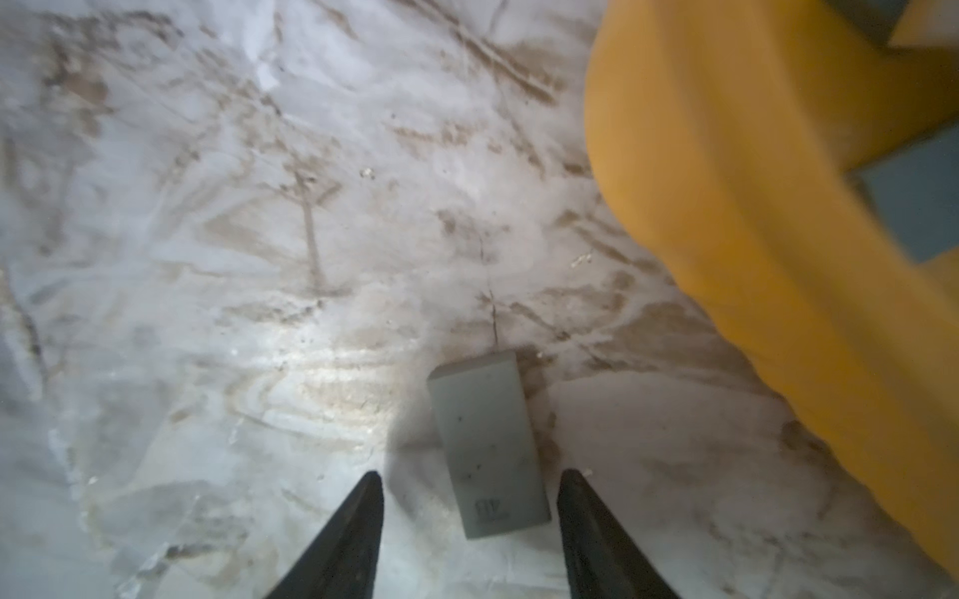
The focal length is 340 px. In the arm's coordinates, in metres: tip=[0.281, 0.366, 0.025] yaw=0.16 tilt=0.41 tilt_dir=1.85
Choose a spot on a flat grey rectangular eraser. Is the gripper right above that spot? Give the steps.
Flat grey rectangular eraser: at (485, 438)
Where the gripper would land: (475, 490)
Gap right in the picture ≈ 0.003 m
Gap up in the picture ≈ 0.017 m
Picture right, in the arm's axes = (cos(yaw), sin(yaw)) = (cos(0.16), sin(0.16)) = (0.987, 0.159)
Picture up, in the arm's axes = (-sin(yaw), cos(yaw)) = (-0.159, 0.987)
Move = gap right × picture right + gap up × picture up = 0.003 × (0.987, 0.159) + 0.017 × (-0.159, 0.987) = (0.000, 0.017) m
Goal = tip + move = (0.281, 0.366) + (0.000, 0.017) = (0.281, 0.383) m
Length of the move = √(0.000² + 0.017²) = 0.017 m
Lined up (within 0.02 m)? 0.017 < 0.02, so yes
